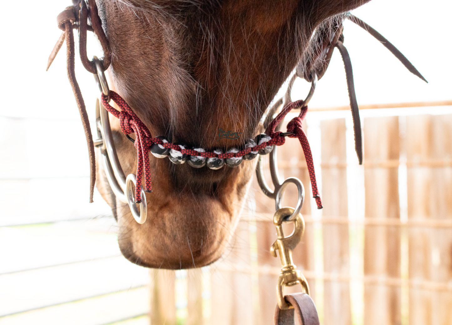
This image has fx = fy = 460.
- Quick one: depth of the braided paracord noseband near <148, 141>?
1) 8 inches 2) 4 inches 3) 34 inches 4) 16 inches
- 4)
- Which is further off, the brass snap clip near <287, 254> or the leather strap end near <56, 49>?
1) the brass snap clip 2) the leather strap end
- 2)
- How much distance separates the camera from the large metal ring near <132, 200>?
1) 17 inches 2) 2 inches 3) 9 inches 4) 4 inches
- 1)
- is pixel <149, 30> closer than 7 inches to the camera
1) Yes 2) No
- 2)
